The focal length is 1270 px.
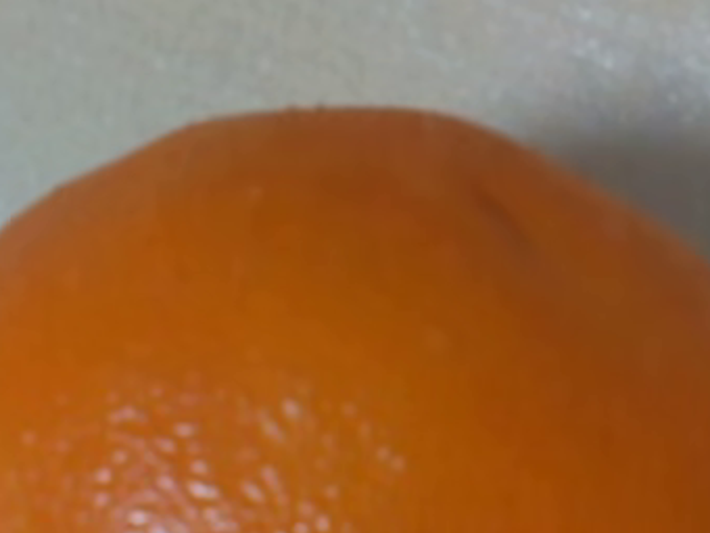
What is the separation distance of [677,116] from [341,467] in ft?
0.331

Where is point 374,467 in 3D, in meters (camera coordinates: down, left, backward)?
(0.011, -0.001, -0.073)

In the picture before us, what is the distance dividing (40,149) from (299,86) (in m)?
0.036

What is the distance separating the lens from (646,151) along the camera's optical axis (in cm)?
16.2

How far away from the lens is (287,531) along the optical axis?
0.072 m

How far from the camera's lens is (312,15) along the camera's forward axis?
0.157 m

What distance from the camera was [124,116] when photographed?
165mm

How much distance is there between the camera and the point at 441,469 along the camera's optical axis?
73 mm

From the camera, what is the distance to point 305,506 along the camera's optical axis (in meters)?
0.072

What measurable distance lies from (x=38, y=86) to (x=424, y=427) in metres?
0.106

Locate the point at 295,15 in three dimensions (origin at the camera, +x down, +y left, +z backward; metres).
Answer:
(-0.031, 0.007, -0.157)

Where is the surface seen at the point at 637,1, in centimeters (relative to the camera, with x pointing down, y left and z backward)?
(-3.2, -3.4, -15.5)

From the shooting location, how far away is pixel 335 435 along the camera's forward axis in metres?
0.073

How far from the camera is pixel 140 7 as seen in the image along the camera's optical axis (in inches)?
6.23

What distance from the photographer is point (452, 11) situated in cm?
15.6

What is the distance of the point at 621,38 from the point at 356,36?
0.032 m
